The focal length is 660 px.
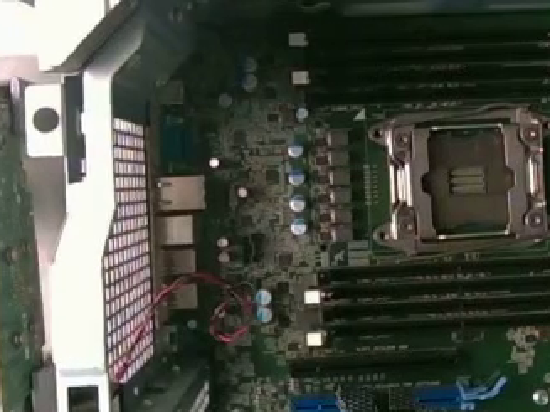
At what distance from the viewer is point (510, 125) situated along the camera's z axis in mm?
346

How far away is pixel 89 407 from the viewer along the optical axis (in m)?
0.221

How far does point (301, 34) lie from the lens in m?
0.345

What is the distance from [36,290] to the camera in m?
0.369

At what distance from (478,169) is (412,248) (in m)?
0.056

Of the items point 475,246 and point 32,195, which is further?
point 32,195

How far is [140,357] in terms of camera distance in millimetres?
311

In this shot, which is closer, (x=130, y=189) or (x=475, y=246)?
(x=130, y=189)

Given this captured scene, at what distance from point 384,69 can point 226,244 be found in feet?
0.415

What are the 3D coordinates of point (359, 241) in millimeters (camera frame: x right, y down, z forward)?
(46, 19, 361)

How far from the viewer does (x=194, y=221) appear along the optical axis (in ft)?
1.121

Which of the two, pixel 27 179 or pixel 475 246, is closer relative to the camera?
pixel 475 246

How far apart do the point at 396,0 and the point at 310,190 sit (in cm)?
11.1

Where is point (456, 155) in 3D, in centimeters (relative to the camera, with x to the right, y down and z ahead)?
(9.9, -2.7, 35.2)

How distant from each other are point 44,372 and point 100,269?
0.167 m

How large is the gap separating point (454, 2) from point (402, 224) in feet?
0.396

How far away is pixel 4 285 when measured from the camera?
1.067 feet

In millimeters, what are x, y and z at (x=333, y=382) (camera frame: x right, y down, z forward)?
(33, 96, 365)

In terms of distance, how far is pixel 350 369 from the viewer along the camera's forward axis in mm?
359

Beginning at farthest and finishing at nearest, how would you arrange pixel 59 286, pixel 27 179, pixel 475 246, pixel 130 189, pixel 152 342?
1. pixel 27 179
2. pixel 475 246
3. pixel 152 342
4. pixel 130 189
5. pixel 59 286

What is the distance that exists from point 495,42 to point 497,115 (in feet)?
0.130

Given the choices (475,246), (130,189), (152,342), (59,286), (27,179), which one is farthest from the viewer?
(27,179)

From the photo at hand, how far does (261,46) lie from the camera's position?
361mm
